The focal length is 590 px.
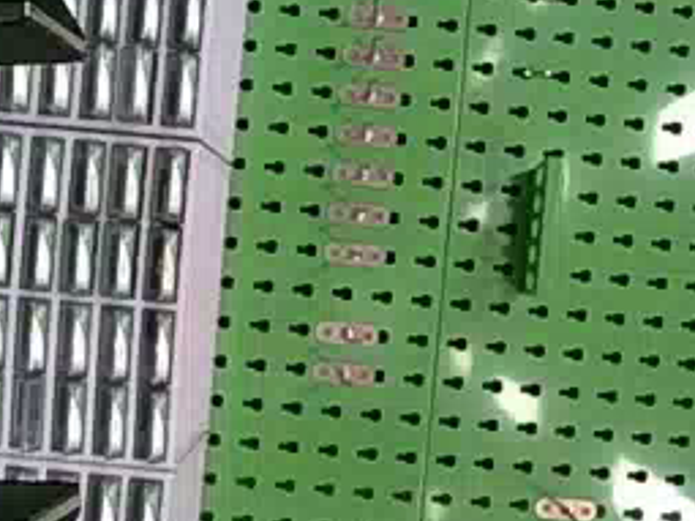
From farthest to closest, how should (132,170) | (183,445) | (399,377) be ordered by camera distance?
(399,377) > (183,445) > (132,170)

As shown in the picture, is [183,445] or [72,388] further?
[183,445]

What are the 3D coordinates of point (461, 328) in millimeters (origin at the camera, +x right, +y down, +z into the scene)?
(145, 86, 740)

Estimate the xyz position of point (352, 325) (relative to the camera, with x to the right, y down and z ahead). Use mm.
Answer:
(7, 83, 742)

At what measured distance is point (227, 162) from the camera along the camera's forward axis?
2.375 ft

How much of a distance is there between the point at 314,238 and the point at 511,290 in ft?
0.841

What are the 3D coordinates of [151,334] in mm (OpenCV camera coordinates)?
(-195, 74, 590)

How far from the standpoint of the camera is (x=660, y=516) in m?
0.733

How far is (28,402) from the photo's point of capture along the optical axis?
0.592 meters

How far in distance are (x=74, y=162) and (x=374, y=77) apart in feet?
1.202

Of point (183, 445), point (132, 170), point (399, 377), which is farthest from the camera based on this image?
point (399, 377)

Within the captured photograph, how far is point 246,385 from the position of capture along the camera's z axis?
29.28 inches

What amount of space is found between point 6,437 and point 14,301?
0.137 meters

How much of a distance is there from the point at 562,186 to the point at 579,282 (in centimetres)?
14.2

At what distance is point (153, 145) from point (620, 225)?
562 mm

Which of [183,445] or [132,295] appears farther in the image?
[183,445]

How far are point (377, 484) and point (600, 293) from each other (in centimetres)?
37.4

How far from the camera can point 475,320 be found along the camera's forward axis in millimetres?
740

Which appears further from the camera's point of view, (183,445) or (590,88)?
(590,88)

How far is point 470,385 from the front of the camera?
739 mm

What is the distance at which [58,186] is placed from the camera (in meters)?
0.589

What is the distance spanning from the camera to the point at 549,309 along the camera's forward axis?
739mm

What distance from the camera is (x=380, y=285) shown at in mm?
743
